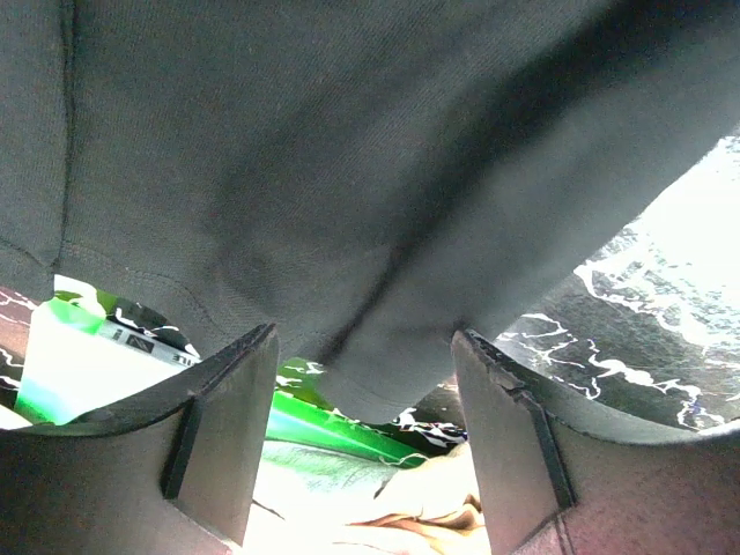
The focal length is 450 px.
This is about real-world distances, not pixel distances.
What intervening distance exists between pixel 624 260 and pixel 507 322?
0.043 meters

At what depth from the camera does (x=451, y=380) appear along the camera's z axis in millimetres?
211

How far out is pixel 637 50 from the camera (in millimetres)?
96

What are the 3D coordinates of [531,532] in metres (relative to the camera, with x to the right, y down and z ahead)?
(0.029, 0.046, 0.081)

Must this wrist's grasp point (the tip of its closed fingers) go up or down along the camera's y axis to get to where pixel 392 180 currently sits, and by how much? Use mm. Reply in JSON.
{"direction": "up", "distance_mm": 49}

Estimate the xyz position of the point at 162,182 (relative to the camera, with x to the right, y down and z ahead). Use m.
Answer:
(-0.065, -0.031, 0.139)

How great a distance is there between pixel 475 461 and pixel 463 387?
0.92 inches

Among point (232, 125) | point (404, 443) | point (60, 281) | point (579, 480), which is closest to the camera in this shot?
point (579, 480)

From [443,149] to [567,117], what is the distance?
0.105 ft

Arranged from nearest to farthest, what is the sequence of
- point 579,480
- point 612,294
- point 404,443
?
point 579,480 < point 612,294 < point 404,443

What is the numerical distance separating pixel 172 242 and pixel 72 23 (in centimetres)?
7.2

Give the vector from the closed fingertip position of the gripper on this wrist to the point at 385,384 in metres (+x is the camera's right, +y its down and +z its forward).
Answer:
(0.008, 0.024, 0.042)

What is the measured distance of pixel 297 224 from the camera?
0.146 meters

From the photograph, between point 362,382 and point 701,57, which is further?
point 362,382

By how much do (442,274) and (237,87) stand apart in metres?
0.081

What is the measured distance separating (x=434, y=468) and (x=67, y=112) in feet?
0.695

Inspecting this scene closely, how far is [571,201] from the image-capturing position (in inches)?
4.82

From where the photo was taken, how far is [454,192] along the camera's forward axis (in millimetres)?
131

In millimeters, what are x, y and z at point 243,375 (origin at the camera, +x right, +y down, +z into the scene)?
(-31, 23, 110)

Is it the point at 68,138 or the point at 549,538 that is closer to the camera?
the point at 549,538

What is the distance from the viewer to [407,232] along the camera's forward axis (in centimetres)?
14.5

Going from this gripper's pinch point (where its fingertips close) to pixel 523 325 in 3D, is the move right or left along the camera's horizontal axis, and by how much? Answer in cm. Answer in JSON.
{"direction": "right", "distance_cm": 6.1}

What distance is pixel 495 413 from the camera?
0.104 m

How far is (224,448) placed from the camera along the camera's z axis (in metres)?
0.097

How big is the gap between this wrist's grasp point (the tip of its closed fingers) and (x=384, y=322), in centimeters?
2.1

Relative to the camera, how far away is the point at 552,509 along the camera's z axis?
0.072 m

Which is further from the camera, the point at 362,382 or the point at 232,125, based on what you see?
the point at 362,382
